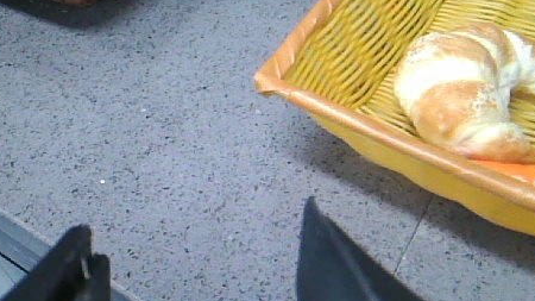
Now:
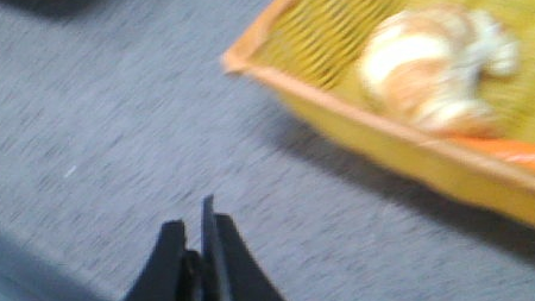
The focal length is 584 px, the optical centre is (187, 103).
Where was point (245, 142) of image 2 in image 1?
[275, 157]
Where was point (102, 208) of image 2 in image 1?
[134, 222]
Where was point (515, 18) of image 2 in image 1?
out of view
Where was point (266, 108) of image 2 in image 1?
[296, 124]
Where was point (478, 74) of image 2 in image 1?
[512, 94]
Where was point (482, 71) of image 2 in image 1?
[516, 91]
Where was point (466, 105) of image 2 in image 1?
[502, 129]
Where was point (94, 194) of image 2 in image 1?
[125, 207]
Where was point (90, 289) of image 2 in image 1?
out of view
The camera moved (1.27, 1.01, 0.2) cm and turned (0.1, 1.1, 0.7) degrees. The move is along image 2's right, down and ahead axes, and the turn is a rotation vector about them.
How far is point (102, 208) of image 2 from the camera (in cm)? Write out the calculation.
Match in image 1: (134, 222)
Lens distortion: small
Corrected for the turn = (134, 222) rotated by (-0.1, -1.1, -0.7) degrees = (124, 224)
Shift in x = 124 − 102 = 22 px
Pixels from centre = 124 − 187 = -63 px
Depth = (focal length × move right − pixels from centre × move ahead) / shift = (584 × 1.27 − (-63) × 0.2) / 22 = (741.68 − (-12.6)) / 22 = 754.28 / 22 = 34.3 cm
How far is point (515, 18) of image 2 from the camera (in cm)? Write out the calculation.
Match in image 1: out of view, so can't triangulate
Depth by eye ≈ 40.9 cm
